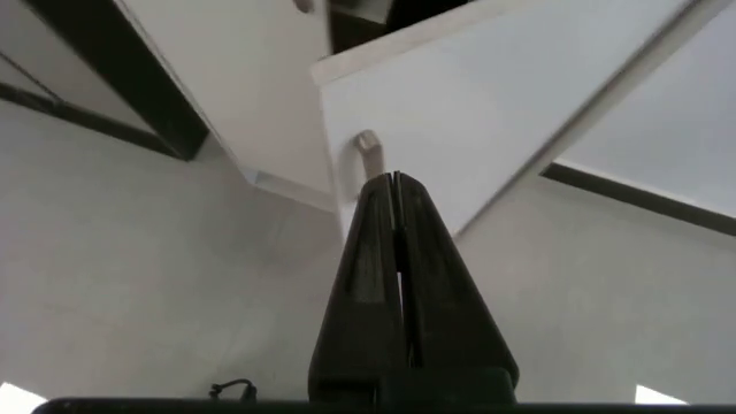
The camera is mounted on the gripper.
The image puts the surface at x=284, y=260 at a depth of ninety-five centimetres.
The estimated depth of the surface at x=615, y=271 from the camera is eighty-nine centimetres.
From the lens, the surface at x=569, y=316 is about eighty-six centimetres away.
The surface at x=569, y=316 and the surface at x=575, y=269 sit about eleven centimetres from each other.
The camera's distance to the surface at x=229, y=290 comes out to ninety-three centimetres.
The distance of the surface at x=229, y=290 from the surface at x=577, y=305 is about eighty-four centimetres.
